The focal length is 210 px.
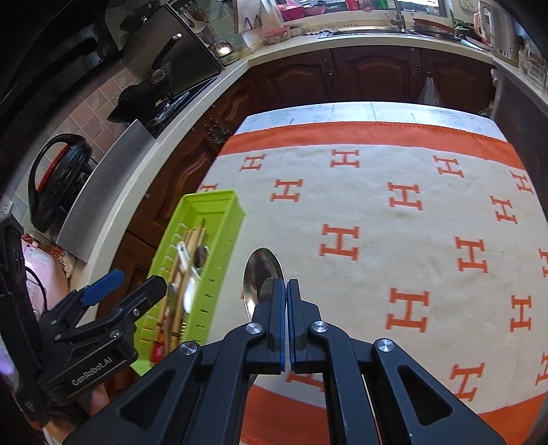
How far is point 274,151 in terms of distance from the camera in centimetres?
38.0

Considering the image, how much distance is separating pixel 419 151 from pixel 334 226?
0.203 meters

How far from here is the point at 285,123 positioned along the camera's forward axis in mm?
428

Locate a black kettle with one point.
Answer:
(58, 178)

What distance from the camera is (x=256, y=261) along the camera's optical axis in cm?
14.2

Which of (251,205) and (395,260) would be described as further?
(251,205)

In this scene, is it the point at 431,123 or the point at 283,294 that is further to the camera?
the point at 431,123

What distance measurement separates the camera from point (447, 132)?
0.885 ft

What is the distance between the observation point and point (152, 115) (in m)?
0.570

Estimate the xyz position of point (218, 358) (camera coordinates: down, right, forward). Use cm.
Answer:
(4.3, -2.3, 6.1)

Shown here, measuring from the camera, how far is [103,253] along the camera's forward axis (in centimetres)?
29.6

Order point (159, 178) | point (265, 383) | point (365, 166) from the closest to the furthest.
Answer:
point (265, 383), point (365, 166), point (159, 178)

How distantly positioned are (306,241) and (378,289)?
0.107 metres

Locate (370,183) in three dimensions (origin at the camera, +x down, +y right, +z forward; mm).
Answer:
(-74, 122, 274)

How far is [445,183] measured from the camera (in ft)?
0.755

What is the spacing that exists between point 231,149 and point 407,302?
44.2 cm

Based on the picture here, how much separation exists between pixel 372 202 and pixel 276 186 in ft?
0.498

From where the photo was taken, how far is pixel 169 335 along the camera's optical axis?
24.5 cm
